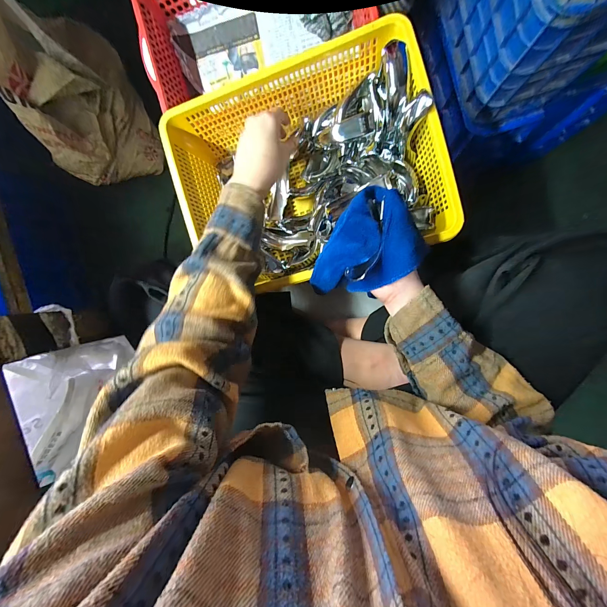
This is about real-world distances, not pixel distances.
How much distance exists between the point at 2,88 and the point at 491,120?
1.242m

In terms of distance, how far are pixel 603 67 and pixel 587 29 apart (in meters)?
0.175

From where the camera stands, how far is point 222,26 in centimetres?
54.5

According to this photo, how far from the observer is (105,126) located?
96.3 cm

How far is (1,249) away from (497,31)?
4.371 ft

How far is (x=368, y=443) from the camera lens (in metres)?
0.293

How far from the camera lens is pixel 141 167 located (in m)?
1.082

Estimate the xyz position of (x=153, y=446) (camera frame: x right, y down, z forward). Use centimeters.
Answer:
(-12.0, 11.5, 22.2)

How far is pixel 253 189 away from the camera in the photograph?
0.362m

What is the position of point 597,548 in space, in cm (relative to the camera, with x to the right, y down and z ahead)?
(16.5, 13.8, 15.3)

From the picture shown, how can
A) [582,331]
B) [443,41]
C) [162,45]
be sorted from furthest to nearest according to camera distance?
[443,41]
[162,45]
[582,331]

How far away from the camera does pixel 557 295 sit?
0.367 m

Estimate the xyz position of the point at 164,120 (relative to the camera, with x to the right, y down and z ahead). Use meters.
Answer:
(-0.212, -0.278, 0.434)

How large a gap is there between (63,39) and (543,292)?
1.358 metres

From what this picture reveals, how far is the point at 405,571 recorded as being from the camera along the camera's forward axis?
0.550 ft

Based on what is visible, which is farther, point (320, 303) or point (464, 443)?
point (320, 303)

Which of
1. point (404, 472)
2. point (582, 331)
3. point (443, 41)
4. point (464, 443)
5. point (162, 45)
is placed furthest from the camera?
point (443, 41)

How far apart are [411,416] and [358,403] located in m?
0.060

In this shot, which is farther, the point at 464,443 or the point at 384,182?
the point at 384,182

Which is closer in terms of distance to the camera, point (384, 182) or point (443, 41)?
point (384, 182)

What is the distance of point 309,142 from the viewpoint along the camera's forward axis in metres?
0.500

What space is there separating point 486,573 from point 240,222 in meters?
0.376

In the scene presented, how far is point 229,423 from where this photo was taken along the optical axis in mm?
314
